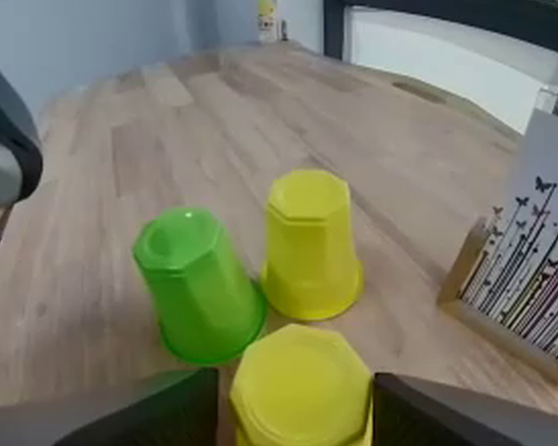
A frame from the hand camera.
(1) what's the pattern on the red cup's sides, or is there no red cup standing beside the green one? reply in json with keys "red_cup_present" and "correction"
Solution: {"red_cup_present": false, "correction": "the cup standing beside the green one is yellow, not red"}
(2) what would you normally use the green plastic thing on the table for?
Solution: drinking from
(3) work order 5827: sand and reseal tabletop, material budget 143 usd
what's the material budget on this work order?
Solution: 143 usd
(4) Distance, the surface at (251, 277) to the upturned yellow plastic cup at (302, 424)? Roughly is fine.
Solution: 15 centimeters.
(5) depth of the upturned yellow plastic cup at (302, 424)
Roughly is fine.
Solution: 9 centimeters.
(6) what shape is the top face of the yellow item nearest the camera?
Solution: roughly an octagon
